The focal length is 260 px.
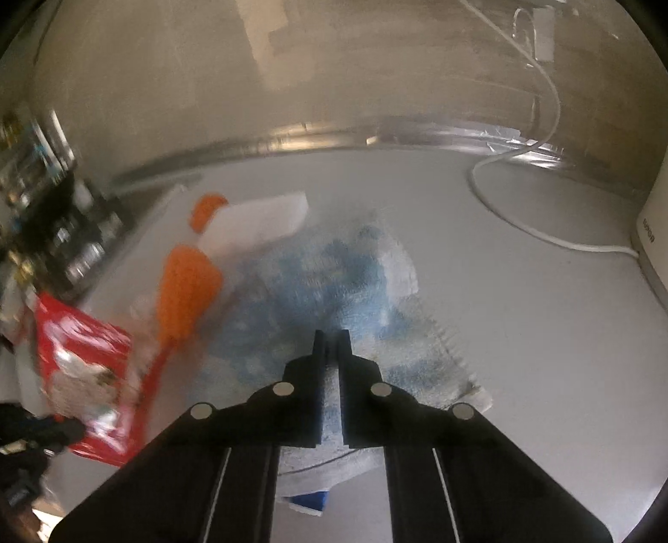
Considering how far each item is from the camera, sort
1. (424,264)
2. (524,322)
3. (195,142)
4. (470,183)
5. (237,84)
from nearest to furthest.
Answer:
(524,322) → (424,264) → (470,183) → (237,84) → (195,142)

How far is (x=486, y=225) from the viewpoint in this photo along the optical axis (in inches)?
7.70

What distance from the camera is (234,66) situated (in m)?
0.270

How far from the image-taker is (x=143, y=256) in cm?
27.0

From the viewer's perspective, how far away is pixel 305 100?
0.983 feet

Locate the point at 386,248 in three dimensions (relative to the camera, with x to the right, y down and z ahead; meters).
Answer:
(0.036, -0.016, 0.178)

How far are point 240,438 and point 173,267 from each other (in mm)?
140

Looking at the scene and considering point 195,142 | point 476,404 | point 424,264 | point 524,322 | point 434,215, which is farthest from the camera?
point 195,142

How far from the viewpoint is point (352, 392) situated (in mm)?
79

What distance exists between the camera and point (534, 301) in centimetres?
14.2

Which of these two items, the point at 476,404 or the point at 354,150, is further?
the point at 354,150

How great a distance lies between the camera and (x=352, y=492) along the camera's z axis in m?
0.097

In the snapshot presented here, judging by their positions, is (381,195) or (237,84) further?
(237,84)

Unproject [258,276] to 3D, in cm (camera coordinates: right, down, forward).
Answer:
(-5.2, 0.3, 17.6)

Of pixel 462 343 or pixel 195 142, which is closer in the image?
pixel 462 343

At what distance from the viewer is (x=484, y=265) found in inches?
6.72

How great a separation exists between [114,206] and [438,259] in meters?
0.457

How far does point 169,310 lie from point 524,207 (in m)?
0.313

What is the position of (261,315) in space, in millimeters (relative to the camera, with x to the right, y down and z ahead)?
(-45, 27, 158)

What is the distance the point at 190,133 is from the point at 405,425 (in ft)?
1.730

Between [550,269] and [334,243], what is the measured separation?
17.4cm

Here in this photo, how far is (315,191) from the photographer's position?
0.884ft

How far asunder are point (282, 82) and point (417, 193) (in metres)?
0.238
